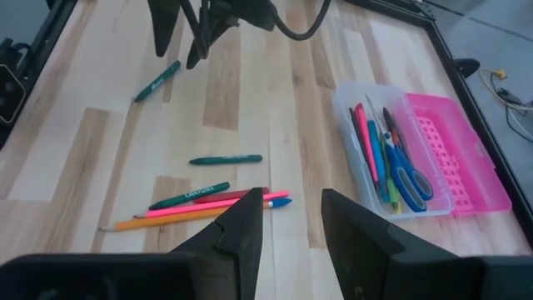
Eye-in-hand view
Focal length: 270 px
Prompt: Would you say the end effector should go up or down, in its camera view, to point directly at the pink pen near (195, 207)?
Response: Down

Prompt: what in-plane offset gets the end effector aligned with the separate short green crayon near (171, 70) in the wrist cam view
Round it.
Response: 6 inches to the left, 1 inch up

Prompt: what's the side-to-side gap from the fingers to the orange pencil near (137, 223)
Round it.
Response: 5 inches to the left

Prompt: How far should the hand move laterally to line up with the pink pen near (195, 207)? Round it.
Response: 3 inches to the left

